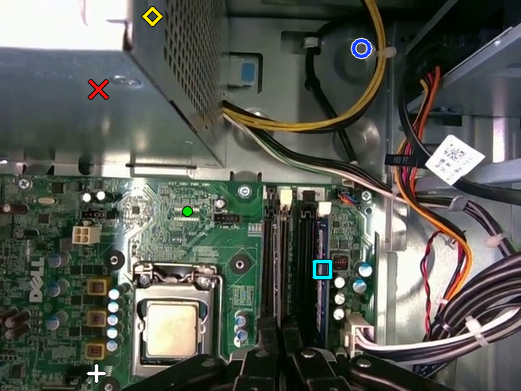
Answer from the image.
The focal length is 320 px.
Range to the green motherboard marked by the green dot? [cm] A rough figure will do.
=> 19 centimeters
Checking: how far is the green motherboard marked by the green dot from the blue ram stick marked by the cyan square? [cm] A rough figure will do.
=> 8 centimeters
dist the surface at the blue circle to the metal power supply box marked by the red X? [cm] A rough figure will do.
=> 18 centimeters
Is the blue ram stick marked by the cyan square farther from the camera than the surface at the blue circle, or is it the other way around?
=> The surface at the blue circle
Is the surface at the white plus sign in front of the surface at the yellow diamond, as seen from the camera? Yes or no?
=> No
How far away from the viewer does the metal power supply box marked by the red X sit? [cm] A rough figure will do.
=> 7 centimeters
